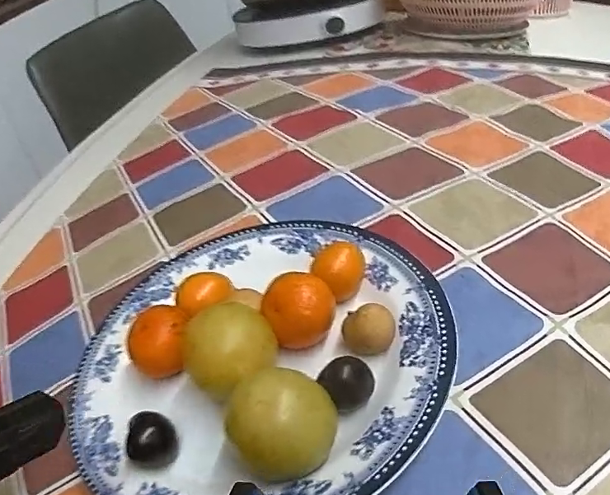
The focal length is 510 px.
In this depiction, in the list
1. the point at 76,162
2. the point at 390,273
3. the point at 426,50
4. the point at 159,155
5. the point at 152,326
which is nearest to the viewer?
the point at 152,326

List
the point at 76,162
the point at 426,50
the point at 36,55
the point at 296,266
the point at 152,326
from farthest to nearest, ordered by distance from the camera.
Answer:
1. the point at 36,55
2. the point at 426,50
3. the point at 76,162
4. the point at 296,266
5. the point at 152,326

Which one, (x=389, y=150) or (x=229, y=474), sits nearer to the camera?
(x=229, y=474)

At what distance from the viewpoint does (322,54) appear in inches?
28.06

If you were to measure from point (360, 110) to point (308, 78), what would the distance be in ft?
0.496

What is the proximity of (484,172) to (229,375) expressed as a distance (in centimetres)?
25.8

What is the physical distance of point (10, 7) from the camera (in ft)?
3.207

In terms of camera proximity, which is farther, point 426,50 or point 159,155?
point 426,50

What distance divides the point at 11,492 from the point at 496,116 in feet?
1.617

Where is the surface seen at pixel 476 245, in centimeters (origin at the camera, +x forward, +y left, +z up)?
(31.2, -10.8, 0.4)

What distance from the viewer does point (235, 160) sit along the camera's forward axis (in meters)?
0.479

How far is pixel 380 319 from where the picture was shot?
0.247 metres

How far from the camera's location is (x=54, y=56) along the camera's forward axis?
800mm

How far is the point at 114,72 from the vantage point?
2.911 ft

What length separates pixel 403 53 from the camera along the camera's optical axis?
2.150 ft

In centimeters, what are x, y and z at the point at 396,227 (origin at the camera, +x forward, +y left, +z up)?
(34.0, -6.1, 1.4)

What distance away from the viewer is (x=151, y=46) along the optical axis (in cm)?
95.4

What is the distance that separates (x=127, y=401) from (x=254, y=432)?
4.16 inches

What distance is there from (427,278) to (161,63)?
880mm

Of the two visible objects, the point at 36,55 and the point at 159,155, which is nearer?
the point at 159,155

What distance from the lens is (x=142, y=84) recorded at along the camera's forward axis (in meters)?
0.930

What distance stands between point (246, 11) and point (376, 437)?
2.546 feet

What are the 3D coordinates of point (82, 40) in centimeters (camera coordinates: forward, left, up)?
(84.4, 42.1, 40.8)
